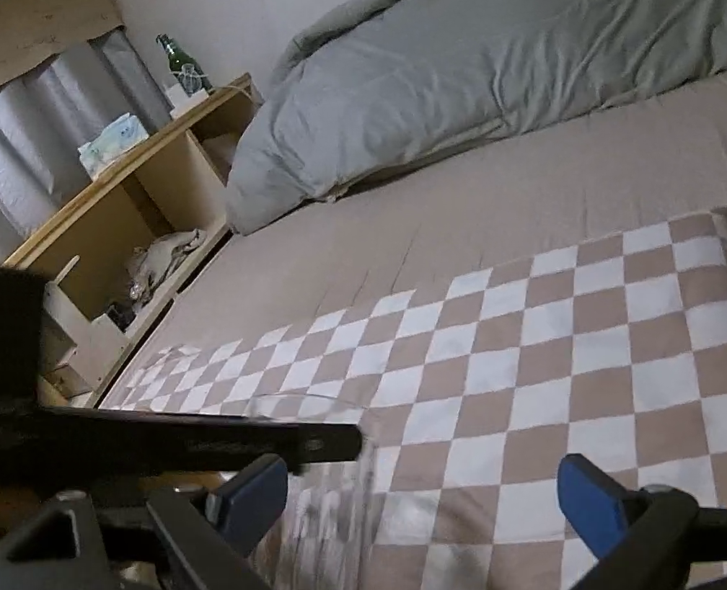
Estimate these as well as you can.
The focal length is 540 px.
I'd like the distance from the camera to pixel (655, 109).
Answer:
73.5 centimeters
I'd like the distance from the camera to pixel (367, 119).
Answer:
100.9 centimeters
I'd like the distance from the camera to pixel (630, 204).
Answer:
57.2 centimeters
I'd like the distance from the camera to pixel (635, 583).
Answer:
5.7 centimeters
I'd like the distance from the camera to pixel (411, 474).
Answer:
33.1 centimeters
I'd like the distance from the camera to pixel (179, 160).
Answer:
128.3 centimeters
